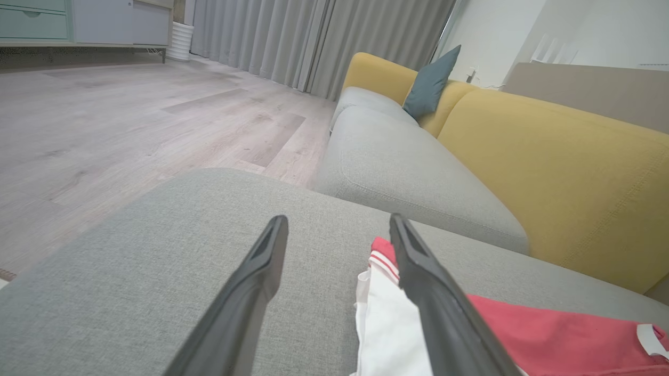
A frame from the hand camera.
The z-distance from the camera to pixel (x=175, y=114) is 1512 millimetres.
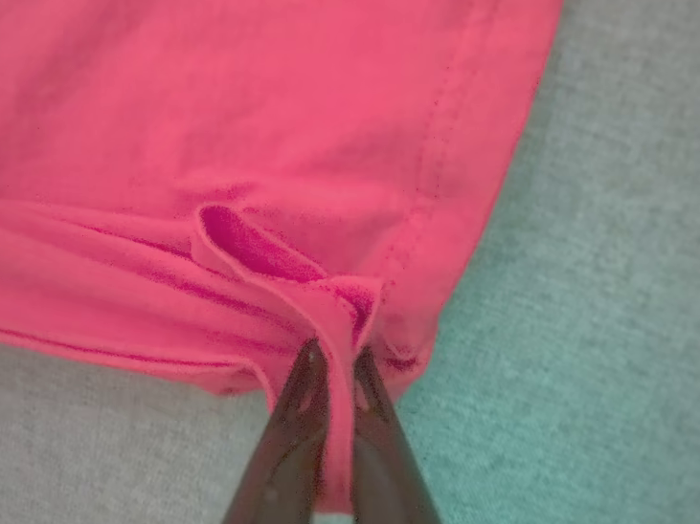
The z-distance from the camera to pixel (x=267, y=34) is 116 millimetres.
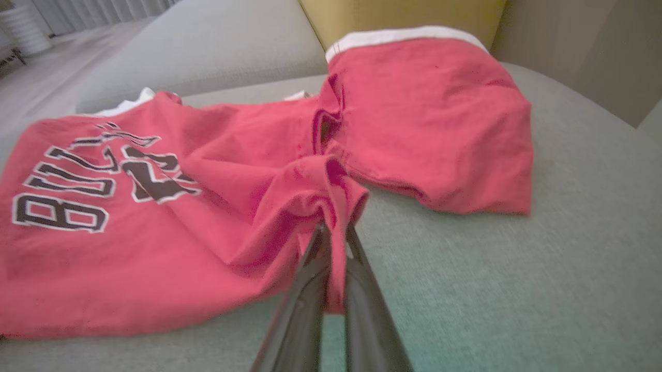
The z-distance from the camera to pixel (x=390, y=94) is 208 millimetres.
